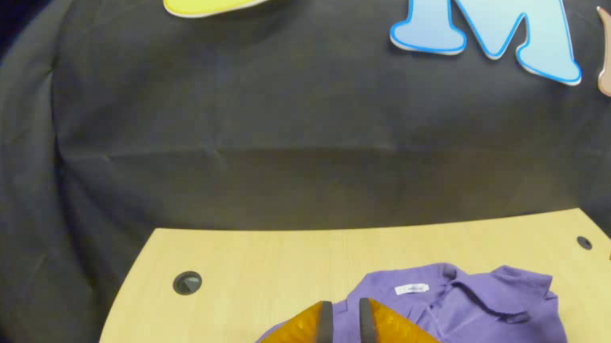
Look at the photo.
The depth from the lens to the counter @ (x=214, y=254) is 43.5 centimeters.
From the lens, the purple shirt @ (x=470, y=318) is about 23.9 centimeters away.
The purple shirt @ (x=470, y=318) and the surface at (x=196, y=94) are 58.6 centimeters apart.
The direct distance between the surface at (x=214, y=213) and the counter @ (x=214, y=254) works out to 10.9 centimeters.
